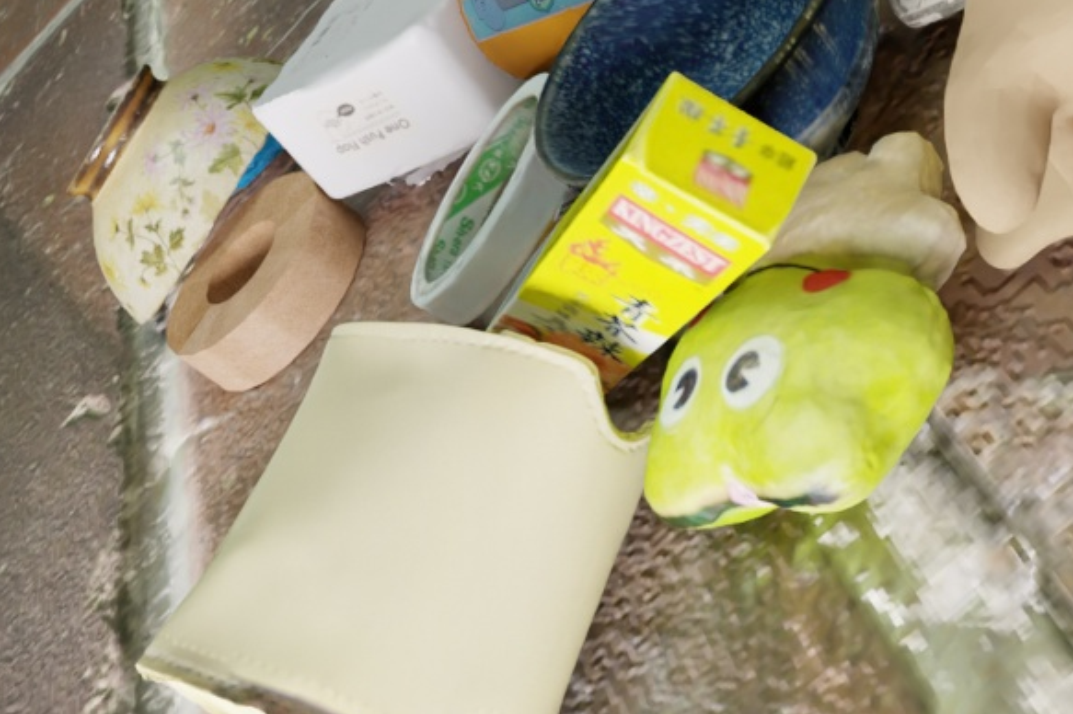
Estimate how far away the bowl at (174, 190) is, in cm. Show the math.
Opposite edges: (271, 61), (121, 308)
True size ≈ 13.6 cm
Apparent size = √((271 - 121)² + (308 - 61)²) = 289 px
Focal length ≈ 1690 px
Depth = focal length · true size / apparent size = 1690 · 13.6 / 289 = 79.5 cm
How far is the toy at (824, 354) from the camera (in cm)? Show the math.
Opposite edges: (939, 162), (654, 514)
True size ≈ 11.4 cm
Apparent size = √((939 - 654)² + (514 - 162)²) = 453 px
Depth = focal length · true size / apparent size = 1690 · 11.4 / 453 = 42.5 cm
